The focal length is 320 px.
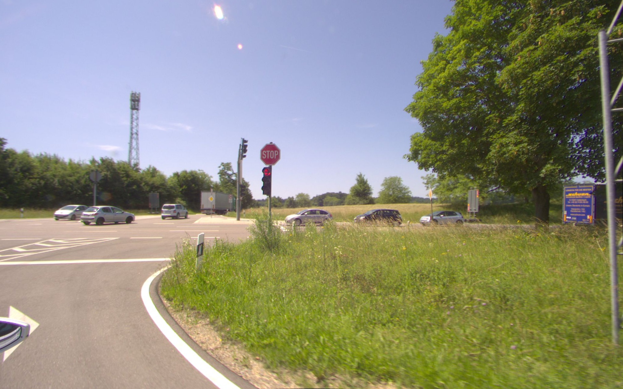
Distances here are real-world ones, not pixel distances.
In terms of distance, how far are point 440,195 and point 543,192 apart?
37313 millimetres

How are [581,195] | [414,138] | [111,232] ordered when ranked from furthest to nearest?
1. [581,195]
2. [111,232]
3. [414,138]

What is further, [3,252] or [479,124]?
[479,124]

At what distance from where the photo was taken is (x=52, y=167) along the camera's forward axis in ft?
174

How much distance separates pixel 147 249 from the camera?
12040mm

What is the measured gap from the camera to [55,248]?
37.7ft

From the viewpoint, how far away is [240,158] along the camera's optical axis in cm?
2879

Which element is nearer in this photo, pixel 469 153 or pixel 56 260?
pixel 56 260

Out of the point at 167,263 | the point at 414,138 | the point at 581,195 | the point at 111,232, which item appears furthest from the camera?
the point at 581,195

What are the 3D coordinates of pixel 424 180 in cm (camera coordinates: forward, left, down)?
(5362, -1892, -323)

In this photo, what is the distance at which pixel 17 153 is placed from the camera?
51.9 metres

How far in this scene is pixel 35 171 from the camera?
50715 millimetres

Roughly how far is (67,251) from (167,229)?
10266 mm

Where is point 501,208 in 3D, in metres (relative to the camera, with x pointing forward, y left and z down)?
(48.65, -28.98, 1.14)

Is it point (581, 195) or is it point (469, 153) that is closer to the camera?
point (469, 153)

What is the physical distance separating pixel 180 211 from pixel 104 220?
11746mm

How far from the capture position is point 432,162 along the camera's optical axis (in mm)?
16492

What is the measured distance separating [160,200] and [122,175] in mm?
10358

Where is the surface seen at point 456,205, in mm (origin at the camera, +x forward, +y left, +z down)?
(49983, -22650, 744)

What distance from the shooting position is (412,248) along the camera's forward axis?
344 inches

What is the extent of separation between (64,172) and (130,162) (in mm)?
18411

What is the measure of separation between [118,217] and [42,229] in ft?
21.7

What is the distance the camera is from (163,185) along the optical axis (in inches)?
2877
